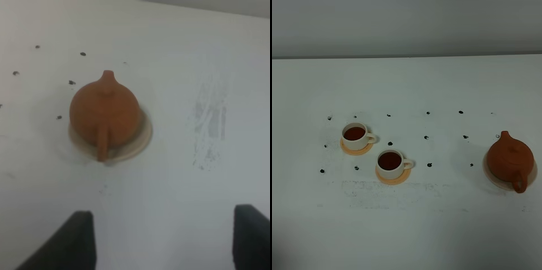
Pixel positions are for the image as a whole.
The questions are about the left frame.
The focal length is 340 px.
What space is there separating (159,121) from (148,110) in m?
0.028

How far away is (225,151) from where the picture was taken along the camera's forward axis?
1.455 ft

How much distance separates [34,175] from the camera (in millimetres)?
412

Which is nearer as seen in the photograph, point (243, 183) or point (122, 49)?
point (243, 183)

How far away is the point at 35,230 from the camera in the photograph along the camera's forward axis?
115mm

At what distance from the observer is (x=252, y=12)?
0.676 meters

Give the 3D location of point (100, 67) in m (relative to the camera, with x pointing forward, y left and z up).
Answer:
(0.548, 0.055, 0.109)

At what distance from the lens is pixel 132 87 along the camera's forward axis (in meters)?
0.518

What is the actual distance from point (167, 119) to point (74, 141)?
0.437ft

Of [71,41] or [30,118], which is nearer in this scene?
[30,118]

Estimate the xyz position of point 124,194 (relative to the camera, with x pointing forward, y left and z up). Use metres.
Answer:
(0.398, 0.013, -0.070)

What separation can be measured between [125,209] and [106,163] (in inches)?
2.72

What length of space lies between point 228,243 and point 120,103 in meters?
0.199

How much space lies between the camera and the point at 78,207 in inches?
15.18

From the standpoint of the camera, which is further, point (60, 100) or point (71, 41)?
point (71, 41)

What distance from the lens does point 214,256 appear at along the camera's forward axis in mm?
353

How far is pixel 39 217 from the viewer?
14.87 inches

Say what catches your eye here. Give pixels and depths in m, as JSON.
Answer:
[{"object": "teapot", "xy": [104, 111], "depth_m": 0.398}]
